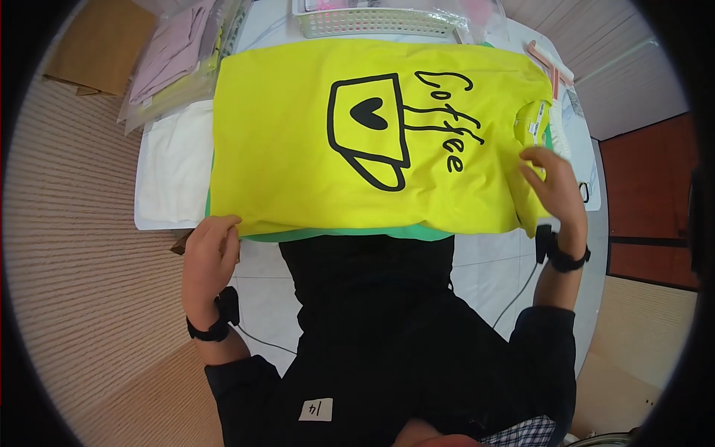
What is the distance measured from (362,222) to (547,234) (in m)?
0.30

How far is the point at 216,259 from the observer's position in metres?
0.23

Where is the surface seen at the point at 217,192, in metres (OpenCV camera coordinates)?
(-0.222, -0.046, 0.320)

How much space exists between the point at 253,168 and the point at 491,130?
0.40m

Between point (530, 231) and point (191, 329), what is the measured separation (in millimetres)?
576

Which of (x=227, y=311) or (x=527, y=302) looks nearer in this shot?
(x=227, y=311)

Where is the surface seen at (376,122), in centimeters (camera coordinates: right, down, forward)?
(3.3, -15.3, 33.6)

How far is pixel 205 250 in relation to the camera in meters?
0.22

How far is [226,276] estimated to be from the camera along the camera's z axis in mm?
252

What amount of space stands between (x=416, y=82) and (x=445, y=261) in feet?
1.31

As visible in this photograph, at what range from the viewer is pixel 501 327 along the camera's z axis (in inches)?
14.98

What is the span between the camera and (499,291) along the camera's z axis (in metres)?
1.10

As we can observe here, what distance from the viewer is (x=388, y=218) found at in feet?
1.01

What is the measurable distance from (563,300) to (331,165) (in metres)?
0.43

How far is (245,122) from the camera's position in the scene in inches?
12.26

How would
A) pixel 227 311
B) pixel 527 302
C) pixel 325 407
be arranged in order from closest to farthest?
pixel 325 407 → pixel 227 311 → pixel 527 302

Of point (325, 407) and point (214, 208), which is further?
point (214, 208)

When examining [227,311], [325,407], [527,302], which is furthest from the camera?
[527,302]

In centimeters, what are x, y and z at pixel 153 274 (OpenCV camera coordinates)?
(-85.6, 22.5, 67.3)

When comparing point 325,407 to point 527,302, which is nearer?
point 325,407

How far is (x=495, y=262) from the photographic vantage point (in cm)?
108.7

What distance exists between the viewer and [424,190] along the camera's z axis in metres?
0.32

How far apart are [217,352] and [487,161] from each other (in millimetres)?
514
